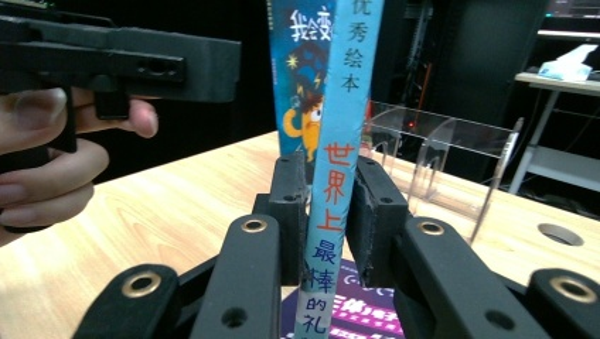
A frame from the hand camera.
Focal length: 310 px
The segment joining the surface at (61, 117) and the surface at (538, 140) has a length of 194 cm.
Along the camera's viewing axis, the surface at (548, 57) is 143 cm out.
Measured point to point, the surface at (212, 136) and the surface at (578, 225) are 143 cm apart.
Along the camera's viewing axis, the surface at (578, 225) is 44 cm out.
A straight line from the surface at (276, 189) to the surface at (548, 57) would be 187 cm long.
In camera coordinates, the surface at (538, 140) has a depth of 155 cm.
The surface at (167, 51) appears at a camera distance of 11 cm.
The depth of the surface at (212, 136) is 157 cm.
